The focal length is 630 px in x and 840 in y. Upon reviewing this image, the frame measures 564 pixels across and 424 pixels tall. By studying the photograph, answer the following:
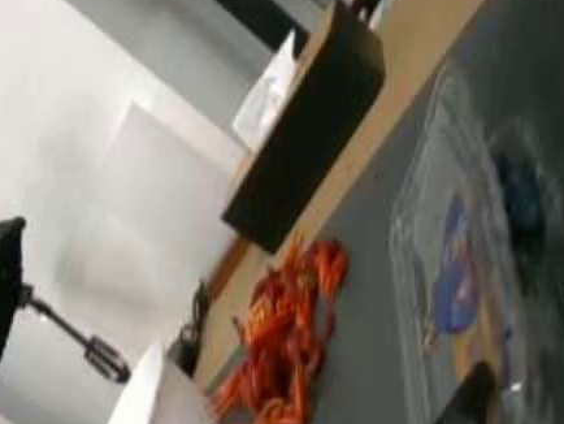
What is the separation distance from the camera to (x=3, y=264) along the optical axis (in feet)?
0.351

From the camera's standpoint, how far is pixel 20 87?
0.926 m

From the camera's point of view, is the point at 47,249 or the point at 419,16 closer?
the point at 419,16

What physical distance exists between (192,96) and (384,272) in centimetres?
49.6

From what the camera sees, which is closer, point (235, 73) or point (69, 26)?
point (69, 26)

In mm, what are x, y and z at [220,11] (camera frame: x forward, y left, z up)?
(1089, 109, 258)

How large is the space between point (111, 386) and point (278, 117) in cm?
61.2

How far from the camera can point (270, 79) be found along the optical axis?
0.790m

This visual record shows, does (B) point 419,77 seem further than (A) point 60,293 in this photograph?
No

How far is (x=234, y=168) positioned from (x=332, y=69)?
25.7 cm

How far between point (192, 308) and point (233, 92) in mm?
264

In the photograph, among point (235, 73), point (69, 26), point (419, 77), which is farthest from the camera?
point (235, 73)

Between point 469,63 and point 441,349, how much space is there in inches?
9.30

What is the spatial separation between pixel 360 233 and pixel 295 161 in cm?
18.4

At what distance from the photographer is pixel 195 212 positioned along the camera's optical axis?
96.0 centimetres

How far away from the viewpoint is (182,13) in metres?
1.019

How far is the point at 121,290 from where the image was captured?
1.079m

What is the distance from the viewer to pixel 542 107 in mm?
423

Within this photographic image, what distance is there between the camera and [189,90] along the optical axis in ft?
3.069

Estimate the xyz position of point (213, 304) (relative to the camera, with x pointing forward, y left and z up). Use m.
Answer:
(1.001, 0.111, -0.112)

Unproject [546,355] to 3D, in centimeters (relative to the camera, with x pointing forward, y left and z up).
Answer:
(32.5, -13.0, -5.4)

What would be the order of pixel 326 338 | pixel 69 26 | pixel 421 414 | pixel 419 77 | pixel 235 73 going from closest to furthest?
pixel 421 414 → pixel 326 338 → pixel 419 77 → pixel 69 26 → pixel 235 73

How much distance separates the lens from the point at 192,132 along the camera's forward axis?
92.1 centimetres
